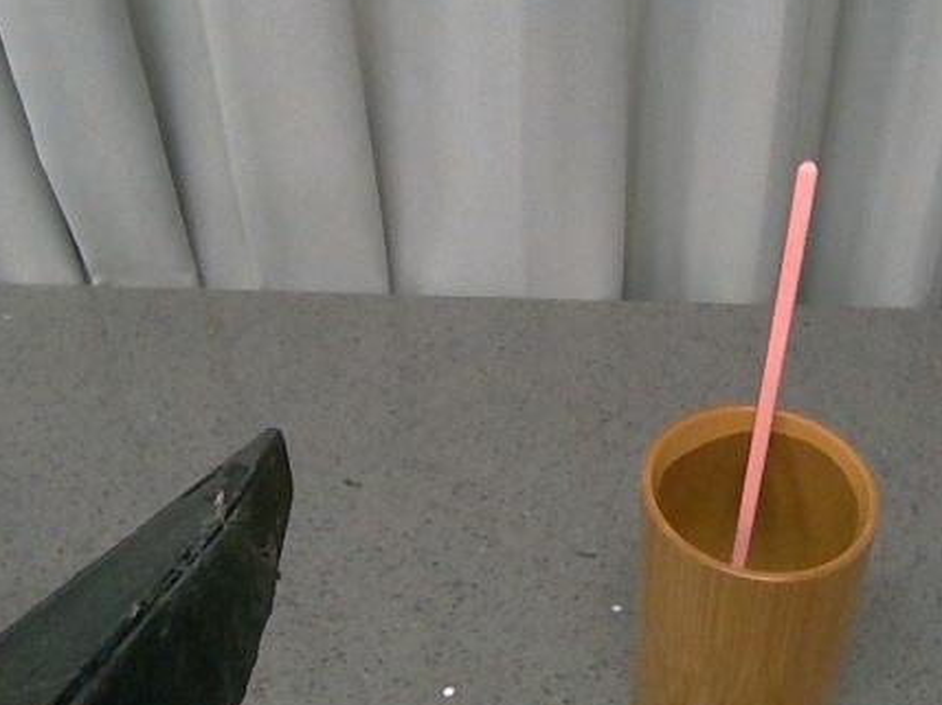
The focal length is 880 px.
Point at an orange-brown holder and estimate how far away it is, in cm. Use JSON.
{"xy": [756, 585], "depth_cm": 27.1}
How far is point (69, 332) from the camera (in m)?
0.594
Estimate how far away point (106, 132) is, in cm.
57.0
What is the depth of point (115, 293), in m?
0.635
